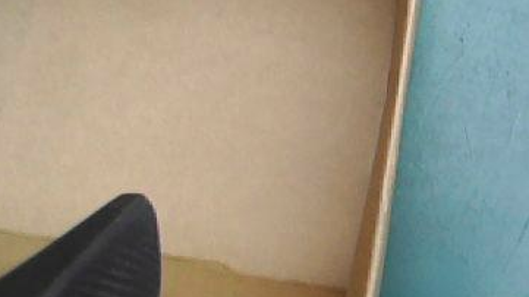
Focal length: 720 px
the box at (180,29) offset from gripper (L/R) (inches; use signs: + is right): -4.1
forward distance from the fingertips along the approach axis to the box at (180,29) (inches): 11.0
